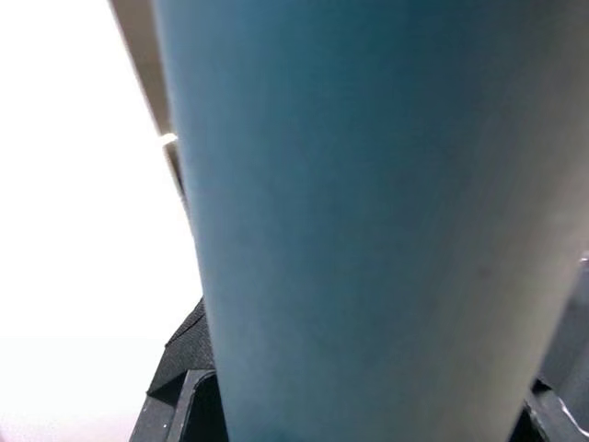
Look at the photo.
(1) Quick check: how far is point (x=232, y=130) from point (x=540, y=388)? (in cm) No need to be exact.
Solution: 7 cm.
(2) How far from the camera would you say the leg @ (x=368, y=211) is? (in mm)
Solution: 41 mm.
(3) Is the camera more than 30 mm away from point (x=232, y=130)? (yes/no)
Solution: Yes.
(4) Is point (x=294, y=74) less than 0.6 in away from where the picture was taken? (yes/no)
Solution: No.
